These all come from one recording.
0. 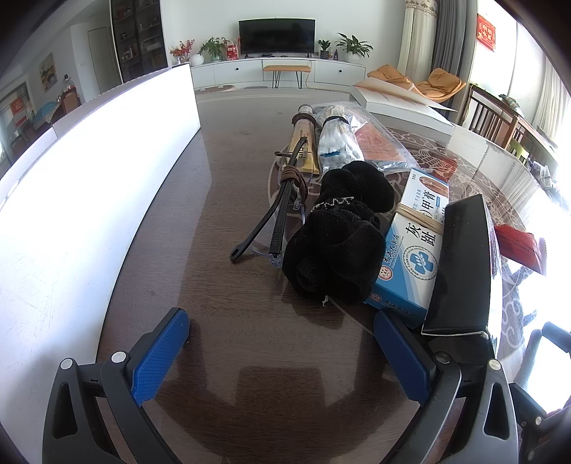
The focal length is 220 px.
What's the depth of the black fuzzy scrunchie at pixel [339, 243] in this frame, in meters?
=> around 0.085 m
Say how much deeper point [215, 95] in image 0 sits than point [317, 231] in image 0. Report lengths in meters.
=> around 0.261 m
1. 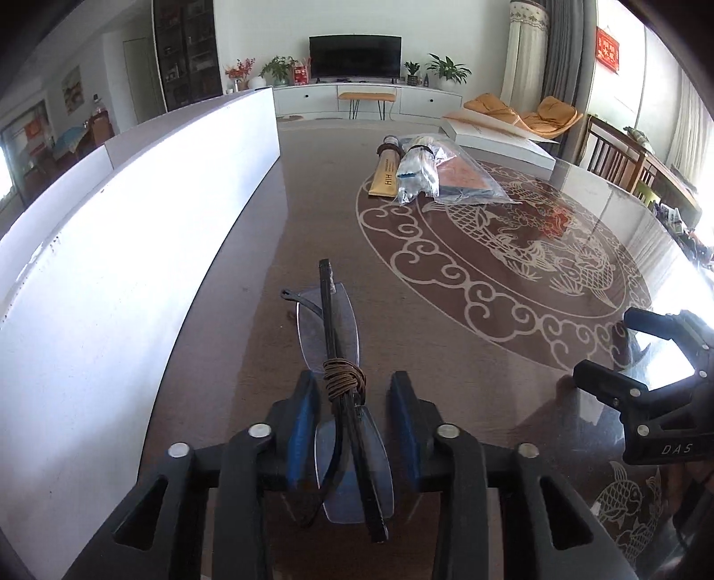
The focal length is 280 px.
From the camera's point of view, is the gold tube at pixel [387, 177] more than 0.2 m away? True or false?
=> true
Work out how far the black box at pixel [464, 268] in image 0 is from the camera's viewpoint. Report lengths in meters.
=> around 0.077 m
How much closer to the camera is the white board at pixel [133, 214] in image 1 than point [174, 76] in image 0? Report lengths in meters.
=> 0.060 m
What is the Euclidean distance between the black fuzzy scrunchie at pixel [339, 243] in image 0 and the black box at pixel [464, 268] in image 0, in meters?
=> around 0.067 m
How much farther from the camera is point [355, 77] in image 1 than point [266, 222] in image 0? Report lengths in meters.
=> 1.789 m
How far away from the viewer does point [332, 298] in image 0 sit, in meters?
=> around 0.112 m
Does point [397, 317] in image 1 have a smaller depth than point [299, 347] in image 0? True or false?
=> false
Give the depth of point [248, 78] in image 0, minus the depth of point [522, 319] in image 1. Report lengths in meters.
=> 1.811 m
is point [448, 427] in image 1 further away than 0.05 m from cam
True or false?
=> true
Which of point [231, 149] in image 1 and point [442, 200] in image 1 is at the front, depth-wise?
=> point [231, 149] in image 1
